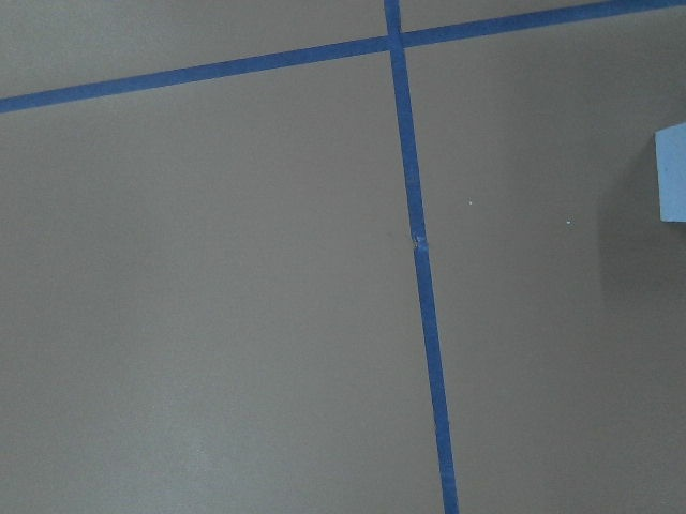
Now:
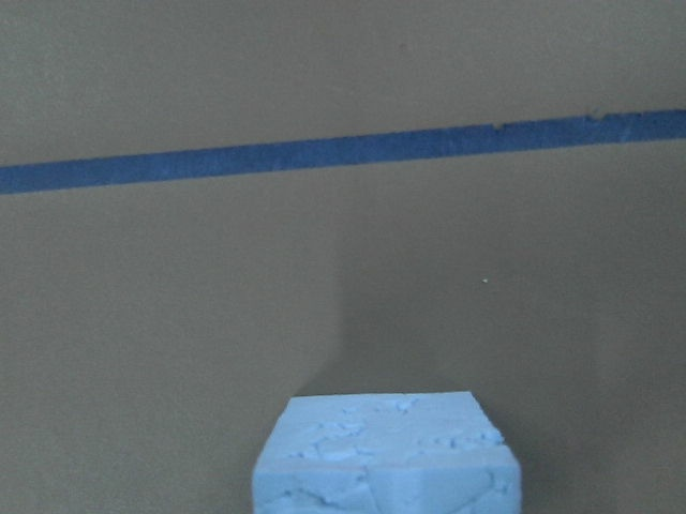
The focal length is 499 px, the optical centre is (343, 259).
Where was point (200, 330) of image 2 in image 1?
[603, 102]
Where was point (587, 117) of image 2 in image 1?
out of view
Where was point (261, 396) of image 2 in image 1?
[636, 135]
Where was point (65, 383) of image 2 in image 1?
[528, 137]
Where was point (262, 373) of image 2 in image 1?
[636, 122]
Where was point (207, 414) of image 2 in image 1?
[607, 147]
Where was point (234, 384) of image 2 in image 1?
[621, 130]
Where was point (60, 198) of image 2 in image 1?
[523, 36]
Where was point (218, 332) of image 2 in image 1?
[612, 102]
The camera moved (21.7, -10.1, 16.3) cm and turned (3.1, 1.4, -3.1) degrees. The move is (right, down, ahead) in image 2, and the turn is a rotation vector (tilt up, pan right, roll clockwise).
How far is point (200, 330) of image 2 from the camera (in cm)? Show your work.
Same point in image 1: (603, 102)
Lens distortion: small
Corrected for the turn = (603, 102) rotated by (-3.1, -1.4, 3.1) degrees = (591, 146)
Parallax in x = 591 − 200 = 391 px
Pixels from centre = 591 − 343 = 248 px
Depth = (focal length × move right − pixels from centre × move ahead) / parallax = (499 × 21.7 − 248 × 16.3) / 391 = (10828.3 − 4042.4) / 391 = 6785.9 / 391 = 17.4 cm
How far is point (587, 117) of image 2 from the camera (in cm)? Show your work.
Same point in image 1: out of view, so can't triangulate
Depth ≈ 16.4 cm
